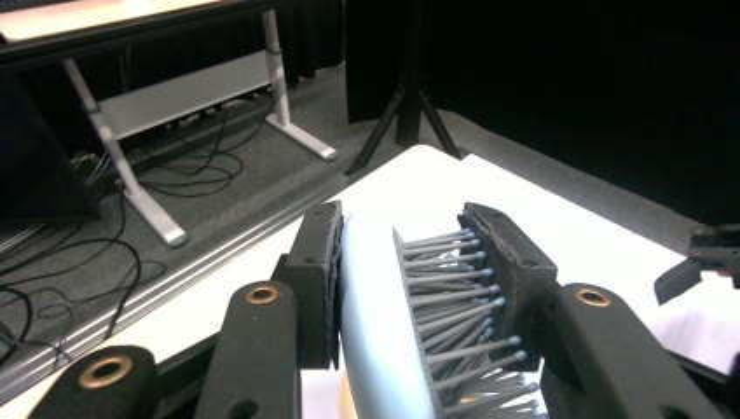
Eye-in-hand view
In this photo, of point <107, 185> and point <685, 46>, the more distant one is point <107, 185>.
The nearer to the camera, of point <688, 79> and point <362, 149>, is point <688, 79>.
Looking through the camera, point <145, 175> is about 161 cm away.
